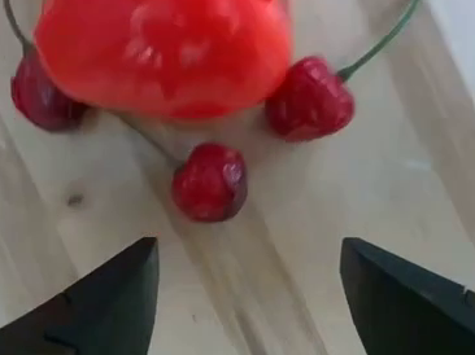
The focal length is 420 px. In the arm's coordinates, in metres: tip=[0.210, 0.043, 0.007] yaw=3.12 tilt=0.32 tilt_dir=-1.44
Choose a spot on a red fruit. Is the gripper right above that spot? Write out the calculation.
Red fruit: pixel (210, 179)
Spot straight below the gripper: (259, 239)
Error right in the picture ≈ -0.013 m
Error up in the picture ≈ 0.020 m
Picture right, in the arm's axes = (cos(yaw), sin(yaw)) = (cos(3.12), sin(3.12)) = (-1.000, 0.022)
Picture up, in the arm's axes = (-sin(yaw), cos(yaw)) = (-0.022, -1.000)
Move = error right × picture right + error up × picture up = -0.013 × (-1.000, 0.022) + 0.020 × (-0.022, -1.000) = (0.013, -0.020) m
Goal = tip + move = (0.210, 0.043) + (0.013, -0.020) = (0.223, 0.023) m
Distance to move = √(0.013² + (-0.020)²) = 0.024 m
Lined up (within 0.02 m)? 0.024 ≥ 0.02, so no
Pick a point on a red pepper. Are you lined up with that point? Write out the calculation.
Red pepper: pixel (164, 40)
Spot straight below the gripper: (259, 239)
Error right in the picture ≈ -0.020 m
Error up in the picture ≈ 0.048 m
Picture right, in the arm's axes = (cos(yaw), sin(yaw)) = (cos(3.12), sin(3.12)) = (-1.000, 0.022)
Picture up, in the arm's axes = (-sin(yaw), cos(yaw)) = (-0.022, -1.000)
Move = error right × picture right + error up × picture up = -0.020 × (-1.000, 0.022) + 0.048 × (-0.022, -1.000) = (0.019, -0.048) m
Goal = tip + move = (0.210, 0.043) + (0.019, -0.048) = (0.229, -0.005) m
Distance to move = √(0.019² + (-0.048)²) = 0.052 m
Lined up (within 0.02 m)? 0.052 ≥ 0.02, so no
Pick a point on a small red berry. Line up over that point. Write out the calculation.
Small red berry: pixel (43, 103)
Spot straight below the gripper: (259, 239)
Error right in the picture ≈ -0.058 m
Error up in the picture ≈ 0.040 m
Picture right, in the arm's axes = (cos(yaw), sin(yaw)) = (cos(3.12), sin(3.12)) = (-1.000, 0.022)
Picture up, in the arm's axes = (-sin(yaw), cos(yaw)) = (-0.022, -1.000)
Move = error right × picture right + error up × picture up = -0.058 × (-1.000, 0.022) + 0.040 × (-0.022, -1.000) = (0.057, -0.041) m
Goal = tip + move = (0.210, 0.043) + (0.057, -0.041) = (0.267, 0.002) m
Distance to move = √(0.057² + (-0.041)²) = 0.070 m
Lined up before the move (within 0.02 m)? 0.070 ≥ 0.02, so no
